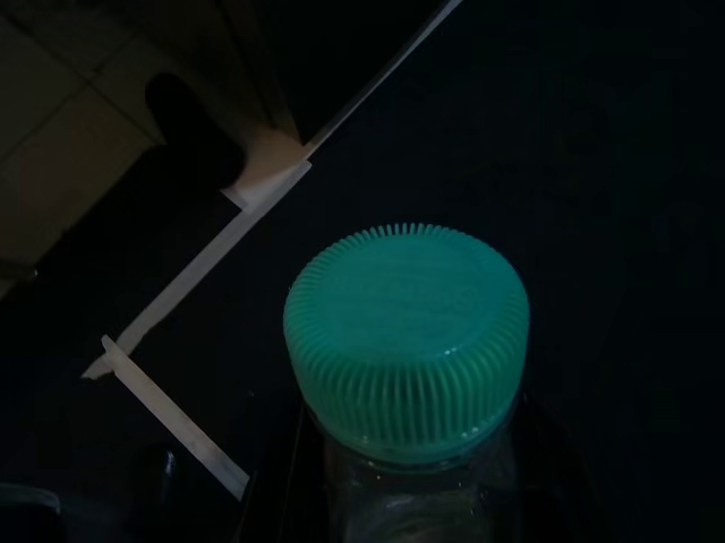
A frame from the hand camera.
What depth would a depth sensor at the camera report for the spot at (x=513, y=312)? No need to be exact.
Roughly 66 millimetres

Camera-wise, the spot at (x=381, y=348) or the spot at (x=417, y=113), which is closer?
The spot at (x=381, y=348)

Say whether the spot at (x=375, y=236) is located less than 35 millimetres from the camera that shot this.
Nope

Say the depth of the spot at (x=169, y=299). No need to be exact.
Roughly 630 millimetres

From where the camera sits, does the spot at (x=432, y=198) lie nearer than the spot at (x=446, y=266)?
Nope

